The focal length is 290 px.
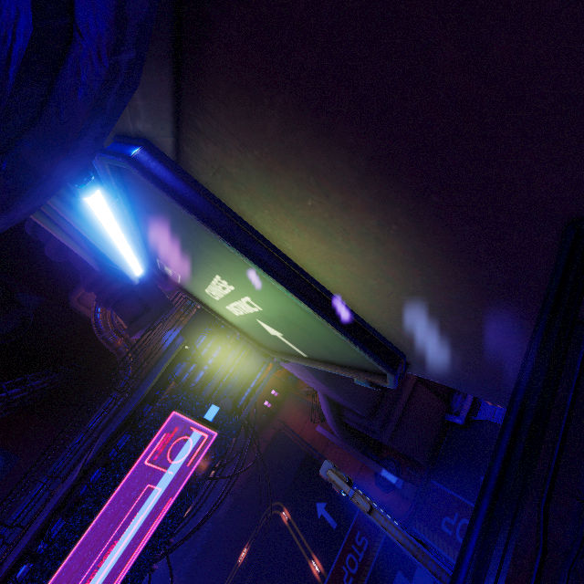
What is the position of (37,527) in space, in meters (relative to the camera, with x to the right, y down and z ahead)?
(-6.18, 5.74, 7.11)

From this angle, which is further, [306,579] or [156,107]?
[306,579]

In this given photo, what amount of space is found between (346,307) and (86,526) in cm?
1376

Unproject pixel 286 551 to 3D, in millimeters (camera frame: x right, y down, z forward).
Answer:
(-441, 19282, 21688)

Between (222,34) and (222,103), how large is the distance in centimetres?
64

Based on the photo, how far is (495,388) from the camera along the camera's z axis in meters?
4.65

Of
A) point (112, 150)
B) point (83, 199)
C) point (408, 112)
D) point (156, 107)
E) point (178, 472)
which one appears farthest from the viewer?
point (178, 472)

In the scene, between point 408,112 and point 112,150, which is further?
point 112,150

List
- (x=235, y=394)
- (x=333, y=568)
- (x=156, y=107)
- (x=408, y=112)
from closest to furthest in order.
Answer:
1. (x=408, y=112)
2. (x=156, y=107)
3. (x=235, y=394)
4. (x=333, y=568)

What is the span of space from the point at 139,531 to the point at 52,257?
12798 mm

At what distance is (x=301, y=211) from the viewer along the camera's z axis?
364 centimetres

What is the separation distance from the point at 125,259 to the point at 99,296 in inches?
324

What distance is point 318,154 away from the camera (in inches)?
108

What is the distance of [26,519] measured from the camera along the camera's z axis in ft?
97.6

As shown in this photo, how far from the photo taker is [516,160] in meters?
1.86

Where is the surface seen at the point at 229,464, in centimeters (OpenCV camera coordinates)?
(-767, 2123, 3584)

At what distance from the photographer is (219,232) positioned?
3703 millimetres

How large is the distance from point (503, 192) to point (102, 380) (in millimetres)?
61070

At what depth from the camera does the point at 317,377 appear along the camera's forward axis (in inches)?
605

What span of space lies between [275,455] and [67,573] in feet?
74.2

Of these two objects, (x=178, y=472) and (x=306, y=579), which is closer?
(x=178, y=472)

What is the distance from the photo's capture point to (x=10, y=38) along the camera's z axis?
880 mm

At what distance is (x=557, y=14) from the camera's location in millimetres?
1297
